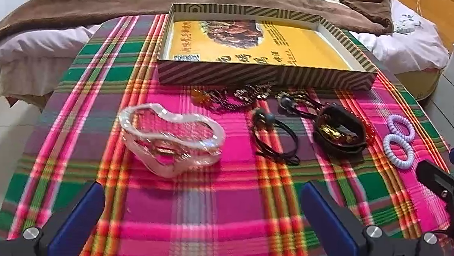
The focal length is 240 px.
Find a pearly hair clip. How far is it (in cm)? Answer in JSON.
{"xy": [171, 143], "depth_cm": 18.0}
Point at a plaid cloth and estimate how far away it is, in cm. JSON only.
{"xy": [213, 254], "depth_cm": 14.7}
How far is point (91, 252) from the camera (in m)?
0.14
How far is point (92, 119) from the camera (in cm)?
24.1
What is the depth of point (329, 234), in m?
0.08
